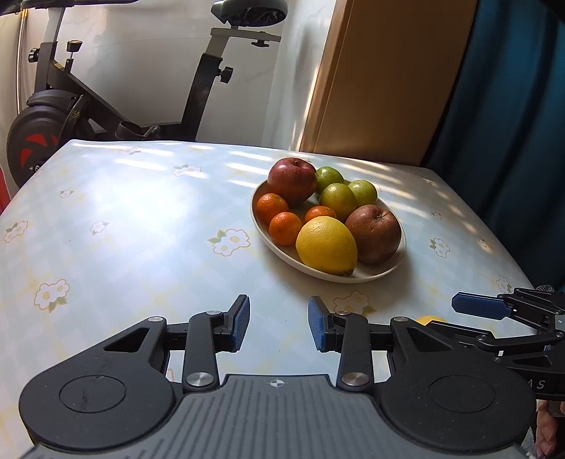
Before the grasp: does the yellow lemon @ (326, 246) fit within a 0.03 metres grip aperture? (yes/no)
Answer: no
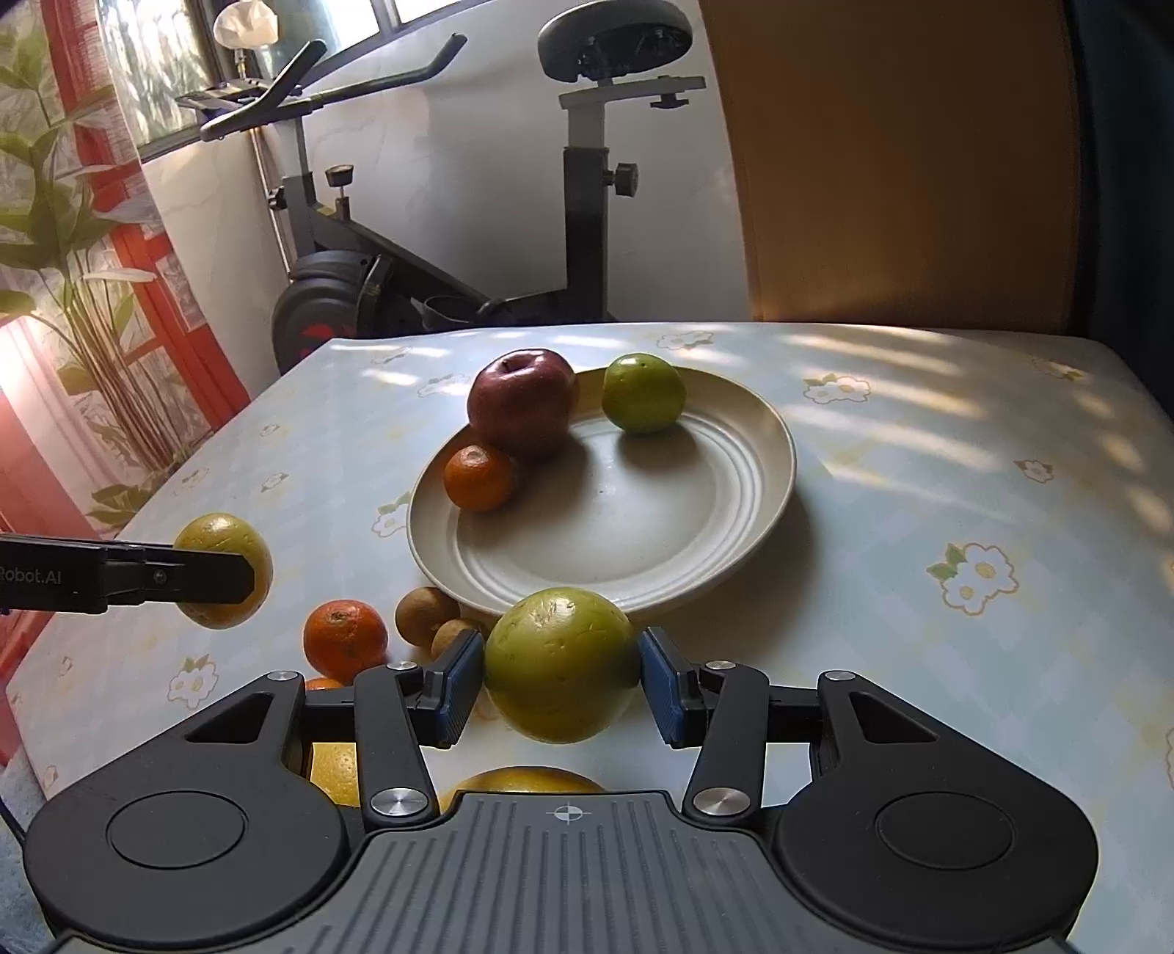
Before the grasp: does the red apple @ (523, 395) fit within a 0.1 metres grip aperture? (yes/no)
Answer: yes
